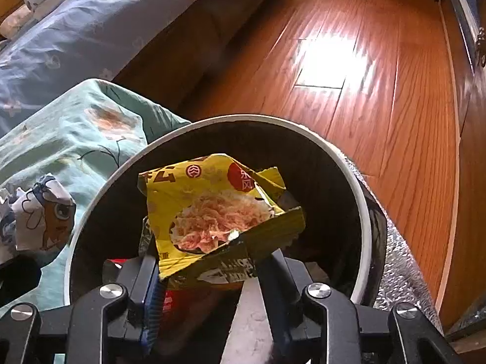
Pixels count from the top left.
To fit around the torn yellow snack packet, the fingers should spread 4 cm.
Of the torn yellow snack packet and the white foam block @ [250, 341], the one farther from the camera is the white foam block.
